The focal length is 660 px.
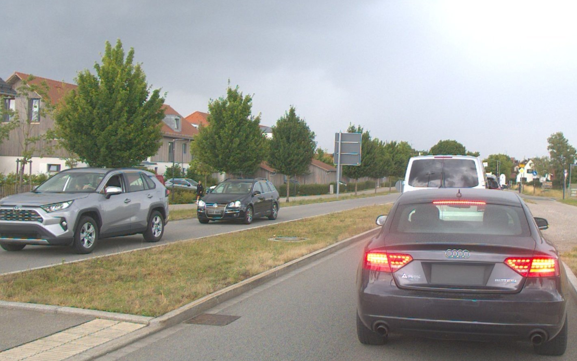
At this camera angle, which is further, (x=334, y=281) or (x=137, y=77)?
(x=137, y=77)

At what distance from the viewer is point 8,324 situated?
6.71 m

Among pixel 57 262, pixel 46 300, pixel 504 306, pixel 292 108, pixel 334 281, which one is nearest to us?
pixel 504 306

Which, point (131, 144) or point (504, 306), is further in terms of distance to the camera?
point (131, 144)

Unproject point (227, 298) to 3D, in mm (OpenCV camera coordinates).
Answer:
(-756, 1401, 8232)

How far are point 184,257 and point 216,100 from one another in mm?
28812

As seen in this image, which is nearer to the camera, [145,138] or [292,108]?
[145,138]

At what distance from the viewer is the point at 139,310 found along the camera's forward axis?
7182 millimetres

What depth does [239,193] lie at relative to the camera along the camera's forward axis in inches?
915

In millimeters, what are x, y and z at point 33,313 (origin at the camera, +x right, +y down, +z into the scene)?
(-2736, 1356, 7158)

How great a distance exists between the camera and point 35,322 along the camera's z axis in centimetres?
676

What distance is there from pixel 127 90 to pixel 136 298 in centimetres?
2094

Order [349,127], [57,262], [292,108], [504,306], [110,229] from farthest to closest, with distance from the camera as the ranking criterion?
[349,127], [292,108], [110,229], [57,262], [504,306]

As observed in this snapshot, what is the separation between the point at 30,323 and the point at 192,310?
1.65 m

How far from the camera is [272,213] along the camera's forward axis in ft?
77.5

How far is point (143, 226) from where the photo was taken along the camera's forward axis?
14.8m

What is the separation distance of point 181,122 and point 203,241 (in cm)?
6634

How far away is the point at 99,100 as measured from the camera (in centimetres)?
2656

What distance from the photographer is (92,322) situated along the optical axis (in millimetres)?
6870

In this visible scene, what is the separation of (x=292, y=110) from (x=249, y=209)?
29882 millimetres

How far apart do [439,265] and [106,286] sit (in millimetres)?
5271

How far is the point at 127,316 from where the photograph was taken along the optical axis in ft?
22.9

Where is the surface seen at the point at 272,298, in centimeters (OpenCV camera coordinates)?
(-20, 145, 850)
